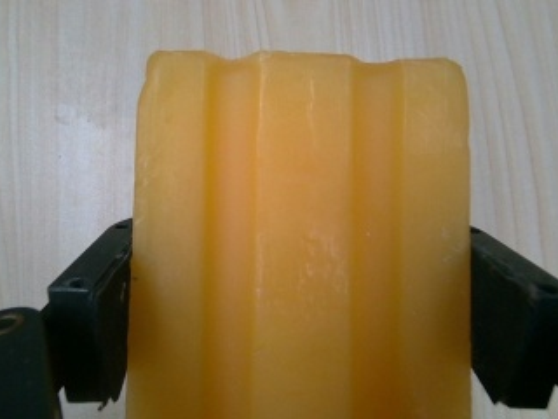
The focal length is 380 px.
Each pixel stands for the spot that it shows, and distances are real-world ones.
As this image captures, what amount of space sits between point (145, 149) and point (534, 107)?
0.241 m

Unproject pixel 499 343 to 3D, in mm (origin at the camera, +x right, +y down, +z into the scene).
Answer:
(41, 25, 74)

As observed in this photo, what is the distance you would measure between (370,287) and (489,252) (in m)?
0.025

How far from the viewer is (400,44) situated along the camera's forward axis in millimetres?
229

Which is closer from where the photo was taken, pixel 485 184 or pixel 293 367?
pixel 293 367

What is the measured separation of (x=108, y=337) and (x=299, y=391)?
0.038m

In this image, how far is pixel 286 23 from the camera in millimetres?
223

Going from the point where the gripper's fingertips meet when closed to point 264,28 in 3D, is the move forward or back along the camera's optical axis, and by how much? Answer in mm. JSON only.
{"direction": "forward", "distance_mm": 108}

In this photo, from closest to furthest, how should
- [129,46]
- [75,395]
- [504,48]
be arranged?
[75,395]
[129,46]
[504,48]

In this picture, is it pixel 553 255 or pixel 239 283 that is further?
pixel 553 255

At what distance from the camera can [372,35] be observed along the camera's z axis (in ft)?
0.746

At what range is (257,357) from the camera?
0.073m

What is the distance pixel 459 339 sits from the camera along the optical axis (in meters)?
0.080

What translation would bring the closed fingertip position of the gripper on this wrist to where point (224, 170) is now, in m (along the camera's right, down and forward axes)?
(-0.012, -0.015, -0.035)

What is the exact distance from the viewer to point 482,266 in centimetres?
7.8

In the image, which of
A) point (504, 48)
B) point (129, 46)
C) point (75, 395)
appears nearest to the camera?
point (75, 395)

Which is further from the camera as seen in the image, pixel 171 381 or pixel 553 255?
pixel 553 255

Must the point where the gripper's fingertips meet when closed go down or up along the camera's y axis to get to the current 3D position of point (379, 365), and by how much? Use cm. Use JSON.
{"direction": "down", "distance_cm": 2.5}

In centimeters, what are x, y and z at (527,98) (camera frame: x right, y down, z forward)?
(14.6, -6.5, 23.3)

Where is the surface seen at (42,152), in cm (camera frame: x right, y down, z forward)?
(-12.8, -3.1, 19.6)

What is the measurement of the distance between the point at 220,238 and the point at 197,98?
0.029 meters

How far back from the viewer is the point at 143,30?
21.2cm

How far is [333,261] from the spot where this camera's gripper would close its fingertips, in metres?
0.038

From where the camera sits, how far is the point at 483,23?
237 millimetres

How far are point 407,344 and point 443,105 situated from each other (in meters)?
0.050

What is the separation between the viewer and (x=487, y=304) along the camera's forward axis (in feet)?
0.252

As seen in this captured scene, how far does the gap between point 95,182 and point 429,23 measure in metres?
0.215
